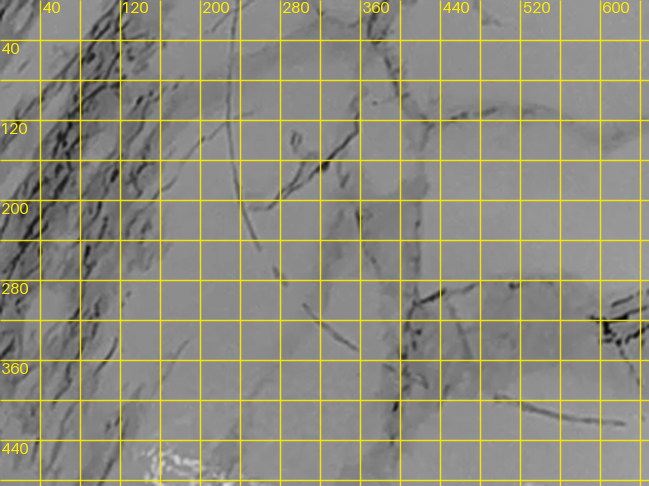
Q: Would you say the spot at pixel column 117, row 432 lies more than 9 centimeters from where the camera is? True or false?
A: true
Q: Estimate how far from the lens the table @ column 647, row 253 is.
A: 12.7 centimeters
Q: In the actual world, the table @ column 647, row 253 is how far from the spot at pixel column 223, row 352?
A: 8.1 centimeters
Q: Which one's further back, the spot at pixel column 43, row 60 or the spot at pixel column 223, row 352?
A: the spot at pixel column 43, row 60
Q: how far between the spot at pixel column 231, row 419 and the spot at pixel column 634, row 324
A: 7.4 centimeters
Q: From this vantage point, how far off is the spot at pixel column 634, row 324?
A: 12.1 centimeters
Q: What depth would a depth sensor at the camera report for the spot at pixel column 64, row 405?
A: 14.0 centimeters
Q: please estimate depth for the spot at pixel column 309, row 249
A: 14.4 centimeters
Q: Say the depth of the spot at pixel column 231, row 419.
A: 13.0 centimeters
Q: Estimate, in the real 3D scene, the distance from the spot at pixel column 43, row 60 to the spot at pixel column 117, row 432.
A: 11.4 centimeters
